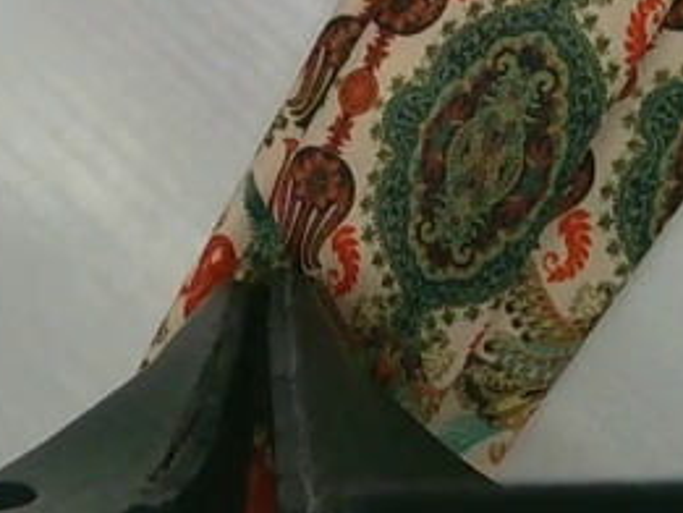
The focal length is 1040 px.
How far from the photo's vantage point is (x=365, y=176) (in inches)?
5.74

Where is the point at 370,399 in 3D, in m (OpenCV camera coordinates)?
(0.003, 0.013, 0.098)

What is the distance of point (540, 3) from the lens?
13.8cm

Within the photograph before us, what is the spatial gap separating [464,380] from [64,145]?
7.0 cm

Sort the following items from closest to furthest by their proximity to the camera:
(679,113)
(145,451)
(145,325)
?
(145,451)
(679,113)
(145,325)

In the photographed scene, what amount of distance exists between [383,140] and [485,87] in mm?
16

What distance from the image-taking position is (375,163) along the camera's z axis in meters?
0.145

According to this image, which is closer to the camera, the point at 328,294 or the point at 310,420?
the point at 310,420

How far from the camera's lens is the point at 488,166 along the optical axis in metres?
0.142

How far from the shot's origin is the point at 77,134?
0.157 m

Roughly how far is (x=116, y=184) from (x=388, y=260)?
4.4cm

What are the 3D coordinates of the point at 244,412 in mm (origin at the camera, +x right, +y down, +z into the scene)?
(-9, 14, 95)

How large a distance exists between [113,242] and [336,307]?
3.7 cm

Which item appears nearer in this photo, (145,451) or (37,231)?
(145,451)

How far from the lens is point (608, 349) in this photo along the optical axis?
0.146 metres

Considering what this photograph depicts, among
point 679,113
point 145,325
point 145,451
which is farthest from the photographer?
point 145,325

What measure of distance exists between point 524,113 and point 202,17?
49mm

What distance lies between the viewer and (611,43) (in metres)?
0.137

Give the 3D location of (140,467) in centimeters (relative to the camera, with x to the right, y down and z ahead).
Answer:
(-1.6, 1.6, 8.2)

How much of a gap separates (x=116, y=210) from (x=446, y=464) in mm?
88

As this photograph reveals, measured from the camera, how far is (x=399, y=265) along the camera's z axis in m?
0.146

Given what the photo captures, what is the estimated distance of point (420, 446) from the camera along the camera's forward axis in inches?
3.47

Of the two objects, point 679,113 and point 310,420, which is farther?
point 679,113
